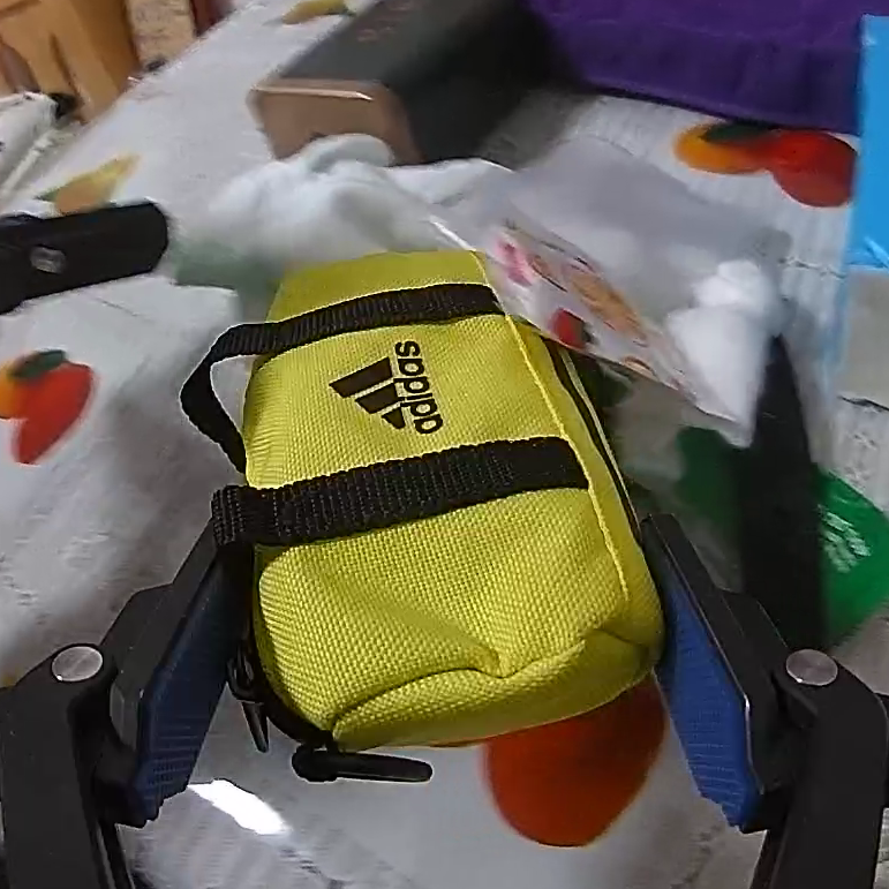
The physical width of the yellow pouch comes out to 0.06 meters.
